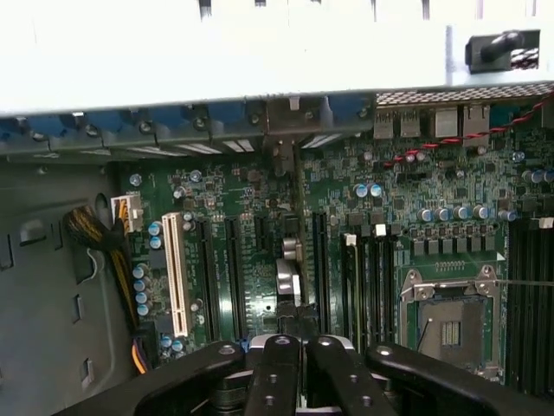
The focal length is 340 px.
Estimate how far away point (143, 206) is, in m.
0.236
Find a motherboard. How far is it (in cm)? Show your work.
Position in the image: (382, 242)
Edge pixels: (131, 253), (513, 243)
Size in the image = √((513 − 131)² + (253 − 243)²) = 382 px
Actual size ≈ 27.6 cm
Distance from the camera = focal length × actual size ÷ size in the image = 340 × 27.6 ÷ 382 = 24.6 cm
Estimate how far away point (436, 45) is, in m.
0.086
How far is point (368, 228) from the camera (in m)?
0.225
